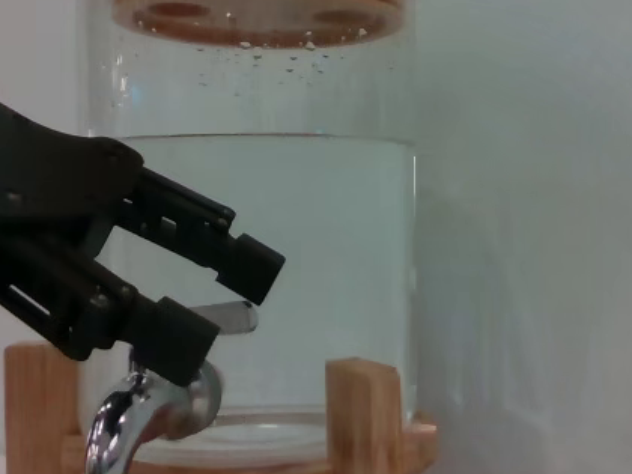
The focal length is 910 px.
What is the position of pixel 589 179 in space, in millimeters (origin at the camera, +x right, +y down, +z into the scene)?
(137, -29, 449)

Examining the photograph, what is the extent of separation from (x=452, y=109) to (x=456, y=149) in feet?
0.075

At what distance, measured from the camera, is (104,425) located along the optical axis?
1.058 feet

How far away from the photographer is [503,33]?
47.7cm

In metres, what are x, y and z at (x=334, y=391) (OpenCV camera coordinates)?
(0.007, 0.059, 0.353)

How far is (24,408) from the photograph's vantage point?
42.6 cm

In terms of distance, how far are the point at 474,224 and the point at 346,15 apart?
0.168m

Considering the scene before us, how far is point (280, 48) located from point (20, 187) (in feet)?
0.419

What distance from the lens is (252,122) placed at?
0.362 meters

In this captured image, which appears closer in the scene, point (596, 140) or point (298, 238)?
point (298, 238)

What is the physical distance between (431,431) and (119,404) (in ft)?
0.497

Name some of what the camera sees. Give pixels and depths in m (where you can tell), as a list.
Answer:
- glass jar [255,194]
- faucet [145,410]: 0.328 m

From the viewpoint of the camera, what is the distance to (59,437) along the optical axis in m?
0.425

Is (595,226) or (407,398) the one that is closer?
(407,398)

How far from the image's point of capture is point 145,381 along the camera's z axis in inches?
13.21

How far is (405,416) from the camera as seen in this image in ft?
1.300

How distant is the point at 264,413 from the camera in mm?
364
